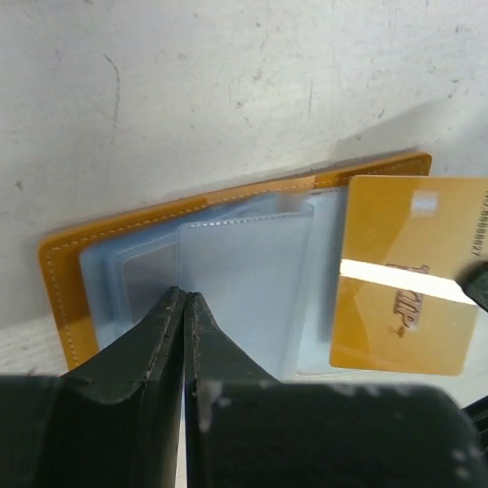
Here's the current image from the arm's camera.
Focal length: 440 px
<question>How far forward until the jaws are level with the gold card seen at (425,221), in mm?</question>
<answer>The gold card seen at (425,221) is 31 millimeters ahead.</answer>
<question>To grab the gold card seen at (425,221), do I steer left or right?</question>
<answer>It's right for the gold card seen at (425,221).</answer>
